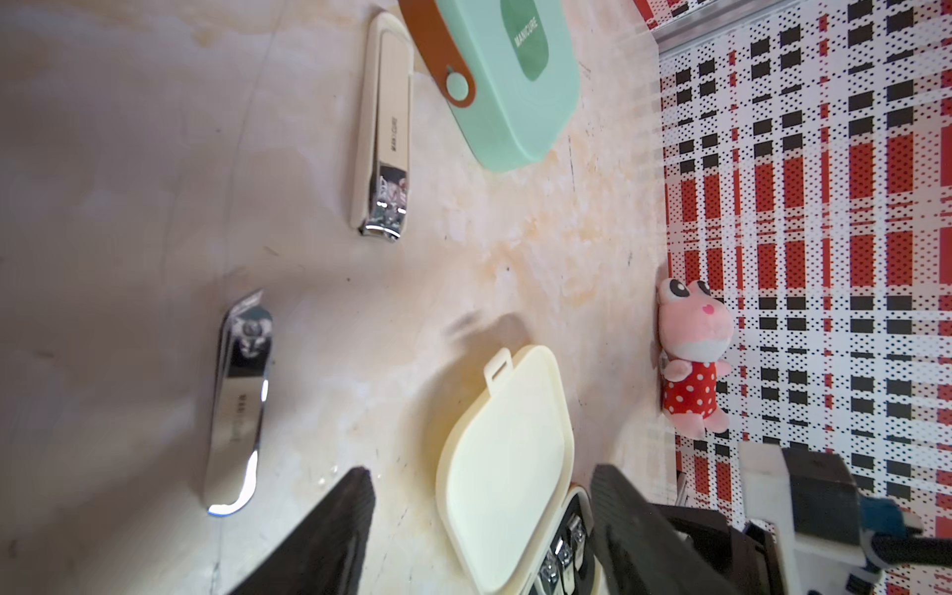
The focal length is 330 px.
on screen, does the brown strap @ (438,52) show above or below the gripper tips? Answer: In the image, the brown strap @ (438,52) is above the gripper tips.
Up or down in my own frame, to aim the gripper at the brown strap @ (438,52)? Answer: Move the gripper up.
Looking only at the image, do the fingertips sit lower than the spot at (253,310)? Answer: Yes.
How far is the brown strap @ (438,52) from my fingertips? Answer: My estimate: 163 millimetres.
